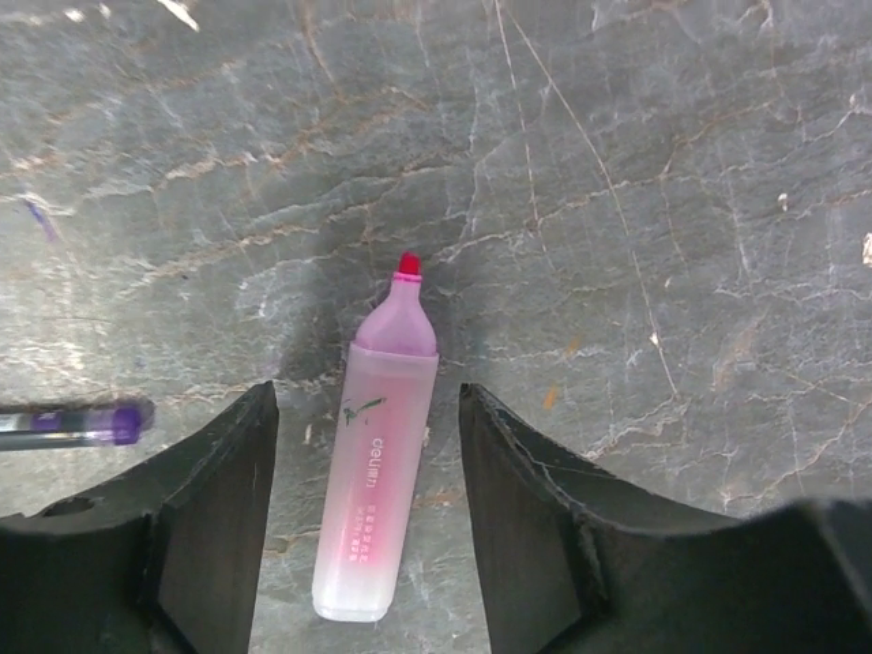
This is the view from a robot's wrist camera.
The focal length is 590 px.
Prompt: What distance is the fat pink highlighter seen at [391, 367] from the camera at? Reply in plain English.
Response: Approximately 5.9 in.

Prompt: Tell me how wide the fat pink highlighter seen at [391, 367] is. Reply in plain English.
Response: 0.9 in

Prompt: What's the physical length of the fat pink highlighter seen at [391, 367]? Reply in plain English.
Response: Estimated 4.0 in.

